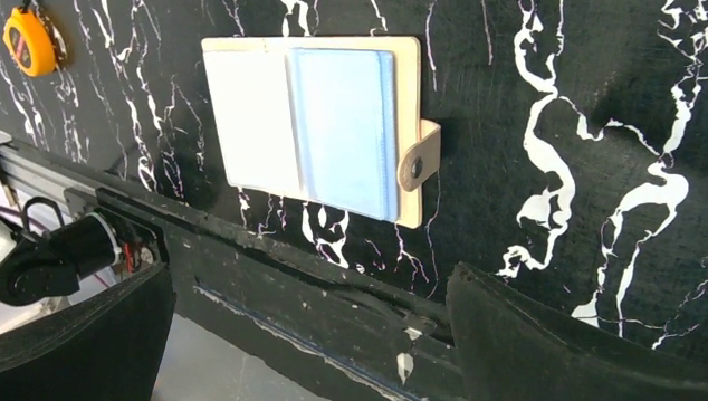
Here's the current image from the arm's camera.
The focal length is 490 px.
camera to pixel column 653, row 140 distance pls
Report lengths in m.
0.199 meters
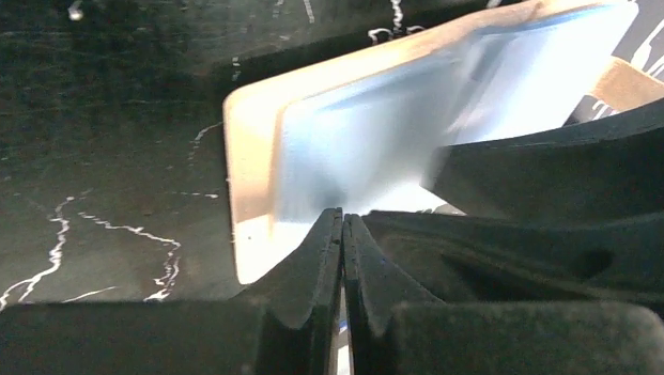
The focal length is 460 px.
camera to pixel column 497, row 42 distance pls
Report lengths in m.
0.140 meters
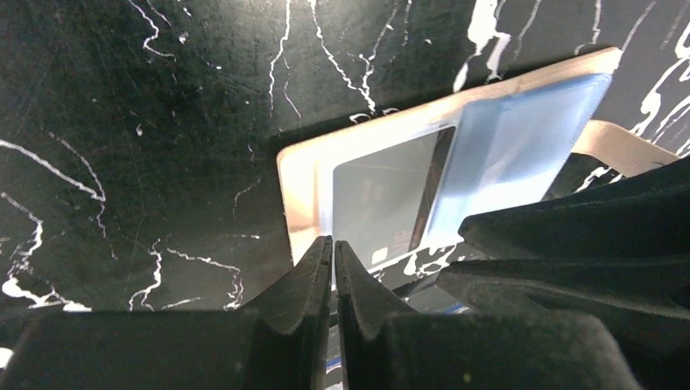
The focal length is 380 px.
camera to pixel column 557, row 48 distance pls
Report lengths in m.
0.153 meters
